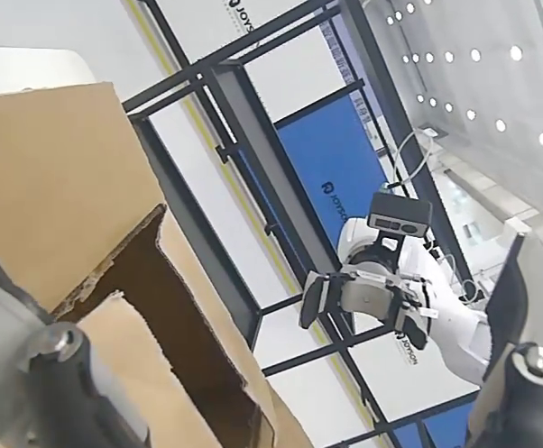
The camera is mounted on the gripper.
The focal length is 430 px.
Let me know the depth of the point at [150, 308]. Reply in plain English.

About 0.47 m.

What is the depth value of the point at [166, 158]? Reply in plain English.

Roughly 1.42 m.

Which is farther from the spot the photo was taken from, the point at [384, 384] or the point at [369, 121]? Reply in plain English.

The point at [384, 384] sits farther back.

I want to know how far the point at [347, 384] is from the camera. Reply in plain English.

The camera is 3.63 m from the point at [347, 384].

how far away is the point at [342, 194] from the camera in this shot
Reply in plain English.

Roughly 3.28 m from the viewpoint.

